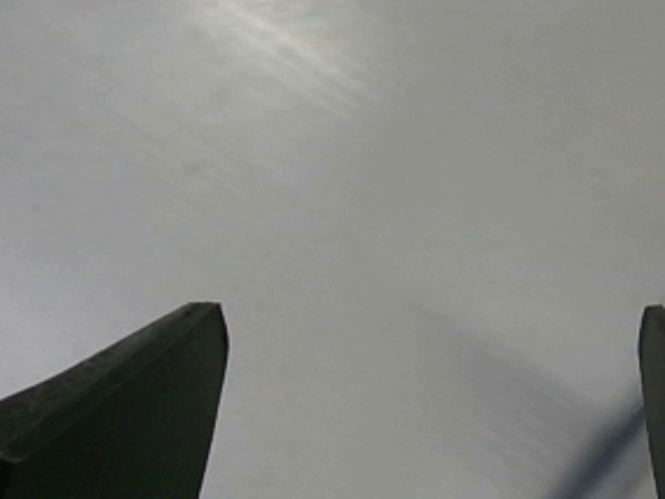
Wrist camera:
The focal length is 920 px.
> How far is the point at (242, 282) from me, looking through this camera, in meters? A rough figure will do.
Around 0.30 m.
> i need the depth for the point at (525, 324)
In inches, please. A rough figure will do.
Roughly 11 in.
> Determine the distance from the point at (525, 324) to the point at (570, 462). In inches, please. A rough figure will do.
Roughly 2 in in a straight line.
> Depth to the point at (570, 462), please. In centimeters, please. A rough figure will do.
I'd say 29 cm.
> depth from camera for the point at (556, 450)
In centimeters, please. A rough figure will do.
That's 29 cm.
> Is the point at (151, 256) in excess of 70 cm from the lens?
no
